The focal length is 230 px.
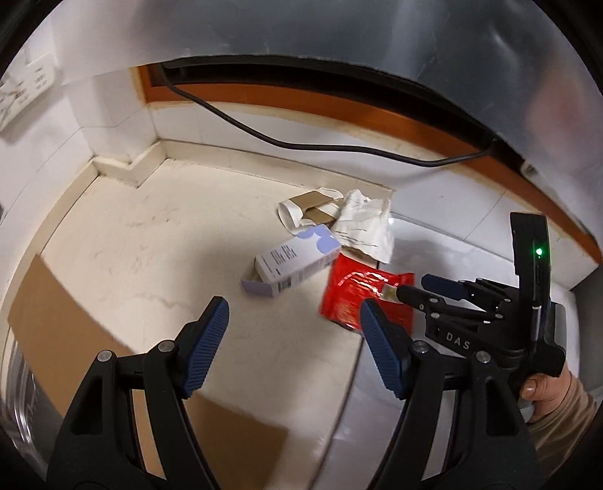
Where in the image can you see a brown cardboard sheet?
(67,332)

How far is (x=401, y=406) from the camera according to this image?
184 millimetres

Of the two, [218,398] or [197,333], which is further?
[218,398]

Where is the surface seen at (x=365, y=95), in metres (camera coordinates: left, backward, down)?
(-0.081, -0.226, -0.166)

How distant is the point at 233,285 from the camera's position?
0.257 m

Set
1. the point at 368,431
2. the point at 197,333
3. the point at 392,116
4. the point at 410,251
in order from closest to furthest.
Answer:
the point at 197,333 < the point at 368,431 < the point at 392,116 < the point at 410,251

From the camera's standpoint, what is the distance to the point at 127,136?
11.99 inches

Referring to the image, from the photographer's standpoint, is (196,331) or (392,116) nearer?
(196,331)

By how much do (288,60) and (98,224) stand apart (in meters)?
0.387

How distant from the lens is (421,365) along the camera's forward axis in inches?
2.45

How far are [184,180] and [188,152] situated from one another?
0.060 metres

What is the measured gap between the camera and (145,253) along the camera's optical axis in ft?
0.894

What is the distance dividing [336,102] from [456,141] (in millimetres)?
150

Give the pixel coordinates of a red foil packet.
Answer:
(358,297)

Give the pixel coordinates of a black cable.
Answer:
(284, 145)

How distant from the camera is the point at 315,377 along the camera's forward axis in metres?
0.203

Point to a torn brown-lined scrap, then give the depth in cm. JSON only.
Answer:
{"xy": [308, 206], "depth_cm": 28.7}

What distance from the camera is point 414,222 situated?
12.91 inches

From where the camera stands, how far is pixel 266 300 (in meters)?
0.249

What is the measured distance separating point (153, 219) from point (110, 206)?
0.126 metres

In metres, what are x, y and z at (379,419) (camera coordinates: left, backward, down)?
(-0.087, -0.177, 0.188)
